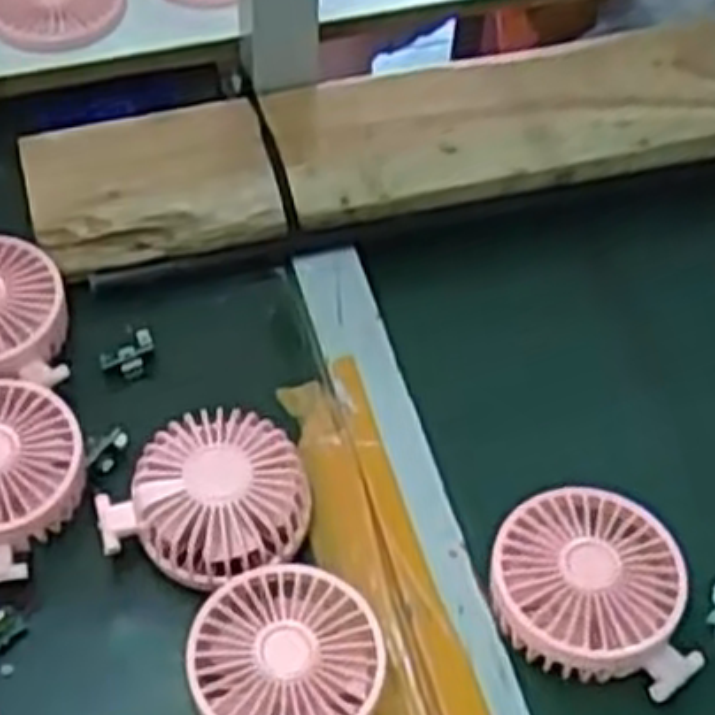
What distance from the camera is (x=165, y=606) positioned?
648 mm

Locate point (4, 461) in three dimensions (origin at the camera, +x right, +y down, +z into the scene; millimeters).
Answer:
(-179, 53, 645)

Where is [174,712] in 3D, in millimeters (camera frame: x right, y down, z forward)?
(-87, 169, 614)

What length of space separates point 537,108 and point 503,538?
30.3 cm

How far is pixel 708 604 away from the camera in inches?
25.52

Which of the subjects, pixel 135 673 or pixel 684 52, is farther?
pixel 684 52

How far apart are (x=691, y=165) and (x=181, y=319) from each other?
336mm

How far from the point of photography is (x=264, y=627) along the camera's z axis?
593 millimetres

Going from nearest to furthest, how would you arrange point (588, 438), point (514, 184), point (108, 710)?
1. point (108, 710)
2. point (588, 438)
3. point (514, 184)

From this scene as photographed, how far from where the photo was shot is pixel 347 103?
79.6 cm

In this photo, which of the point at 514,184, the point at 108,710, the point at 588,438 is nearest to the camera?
the point at 108,710

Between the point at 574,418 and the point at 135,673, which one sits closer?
the point at 135,673

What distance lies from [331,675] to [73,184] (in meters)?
0.329

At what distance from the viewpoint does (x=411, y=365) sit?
73.1cm

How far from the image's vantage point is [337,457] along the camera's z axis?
2.277 ft

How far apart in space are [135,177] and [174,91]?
110 millimetres

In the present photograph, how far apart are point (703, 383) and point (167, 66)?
396mm

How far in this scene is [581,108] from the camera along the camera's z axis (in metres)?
0.814

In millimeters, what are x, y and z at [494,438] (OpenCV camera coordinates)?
(73, 43, 698)

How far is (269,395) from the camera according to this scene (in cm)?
72.1

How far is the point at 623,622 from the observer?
0.620 m

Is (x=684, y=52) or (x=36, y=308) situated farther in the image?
(x=684, y=52)

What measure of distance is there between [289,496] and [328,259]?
0.616ft
